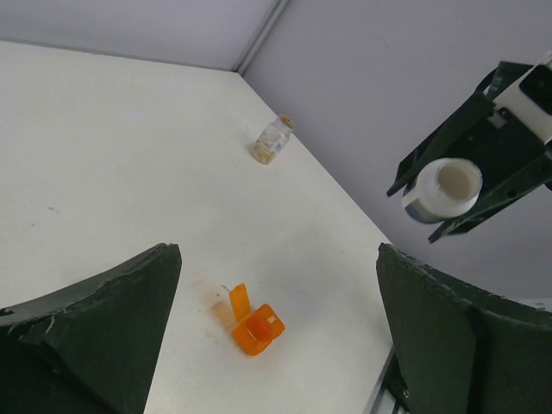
the bottle near (x=274, y=137) tip-to-tip length (inches)	4
width of the bottle near (x=274, y=137) (inches)	2
the bottle near (x=274, y=137) depth value (inches)	26
